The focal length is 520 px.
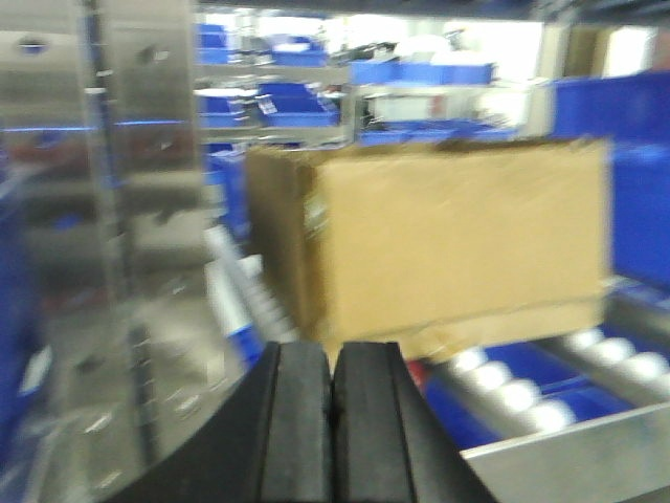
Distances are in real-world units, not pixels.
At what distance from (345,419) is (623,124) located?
1069 mm

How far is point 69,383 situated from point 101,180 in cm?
13.7

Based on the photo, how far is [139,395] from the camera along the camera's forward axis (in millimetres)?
359

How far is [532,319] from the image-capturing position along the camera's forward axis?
0.515m

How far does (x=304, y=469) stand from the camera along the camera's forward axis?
0.069m

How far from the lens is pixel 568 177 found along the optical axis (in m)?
0.495

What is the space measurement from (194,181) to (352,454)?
0.276m

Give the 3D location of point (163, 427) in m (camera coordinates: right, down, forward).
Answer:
(-0.111, 0.139, 0.364)

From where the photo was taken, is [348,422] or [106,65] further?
[106,65]

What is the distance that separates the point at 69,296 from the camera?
0.319m

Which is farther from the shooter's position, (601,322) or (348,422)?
(601,322)

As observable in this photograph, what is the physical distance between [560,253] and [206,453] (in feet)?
1.633

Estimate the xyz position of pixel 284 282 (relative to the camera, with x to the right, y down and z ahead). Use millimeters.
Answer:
(-37, 52, 498)

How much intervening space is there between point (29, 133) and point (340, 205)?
0.747ft

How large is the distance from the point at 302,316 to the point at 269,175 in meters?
0.144

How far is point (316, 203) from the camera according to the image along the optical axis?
0.432 meters

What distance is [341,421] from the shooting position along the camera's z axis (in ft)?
0.260

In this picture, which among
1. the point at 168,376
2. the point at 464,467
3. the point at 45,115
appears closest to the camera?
the point at 464,467

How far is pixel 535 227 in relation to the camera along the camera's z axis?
0.494 m

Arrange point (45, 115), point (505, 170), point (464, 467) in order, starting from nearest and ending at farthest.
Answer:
point (464, 467) → point (45, 115) → point (505, 170)

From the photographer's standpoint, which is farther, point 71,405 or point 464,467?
point 71,405

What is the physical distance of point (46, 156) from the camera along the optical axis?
28.6 centimetres

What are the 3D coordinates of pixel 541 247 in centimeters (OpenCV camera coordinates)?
(21.0, 1.9, 49.7)
